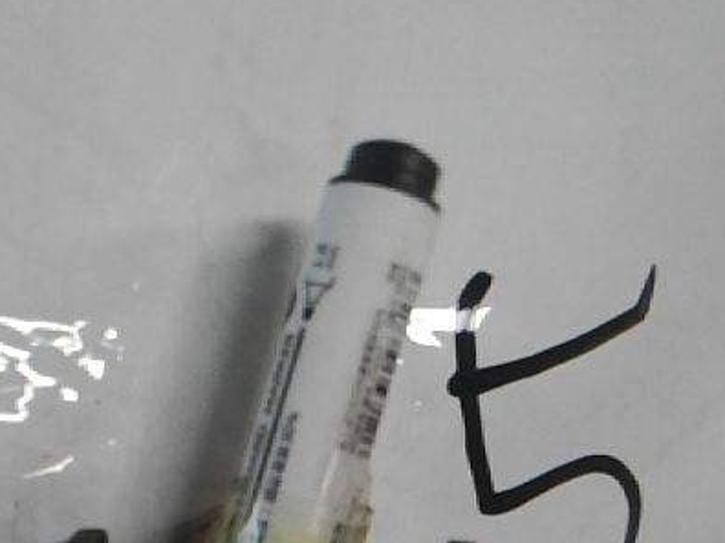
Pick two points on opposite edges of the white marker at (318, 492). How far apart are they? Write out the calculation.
True span ≈ 1.8 cm
Edge pixels: (239, 470), (373, 507)
Apparent span = √((373 − 239)² + (507 − 470)²) = 139 px
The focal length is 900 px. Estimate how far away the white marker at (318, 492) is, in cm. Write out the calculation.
Depth = focal length × true span / apparent span = 900 × 1.8 / 139 = 11.7 cm
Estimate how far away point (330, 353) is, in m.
0.112
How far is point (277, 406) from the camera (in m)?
0.113
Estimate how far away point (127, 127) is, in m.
0.110
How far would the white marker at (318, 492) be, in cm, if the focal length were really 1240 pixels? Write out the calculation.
Depth = focal length × true span / apparent span = 1240 × 1.8 / 139 = 16.1 cm
